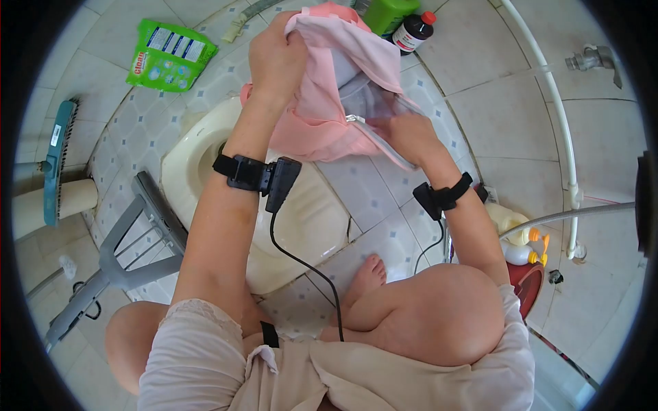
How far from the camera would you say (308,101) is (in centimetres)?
28.6

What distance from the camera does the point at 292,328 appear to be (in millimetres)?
570

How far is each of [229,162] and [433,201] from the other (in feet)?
1.078

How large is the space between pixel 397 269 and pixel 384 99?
0.457m

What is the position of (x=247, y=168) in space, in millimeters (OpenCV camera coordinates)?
(-94, -41, 217)

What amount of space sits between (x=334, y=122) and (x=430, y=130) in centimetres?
17.3

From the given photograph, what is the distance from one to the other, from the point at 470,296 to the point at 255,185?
0.838ft

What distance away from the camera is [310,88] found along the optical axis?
0.271 m

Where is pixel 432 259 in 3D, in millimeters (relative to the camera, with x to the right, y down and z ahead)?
(303, 163, 579)

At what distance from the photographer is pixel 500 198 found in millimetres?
509

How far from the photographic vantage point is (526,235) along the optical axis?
386mm

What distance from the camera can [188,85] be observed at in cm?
36.9

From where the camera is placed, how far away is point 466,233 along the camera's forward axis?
0.282 m

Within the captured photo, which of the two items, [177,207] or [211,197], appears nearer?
[211,197]

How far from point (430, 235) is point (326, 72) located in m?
0.504

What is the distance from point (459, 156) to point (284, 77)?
536 mm

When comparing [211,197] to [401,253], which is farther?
[401,253]

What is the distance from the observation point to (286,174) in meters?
0.247

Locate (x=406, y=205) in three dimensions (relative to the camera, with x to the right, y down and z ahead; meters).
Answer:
(0.195, -0.001, 0.534)

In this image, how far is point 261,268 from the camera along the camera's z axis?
0.516 metres
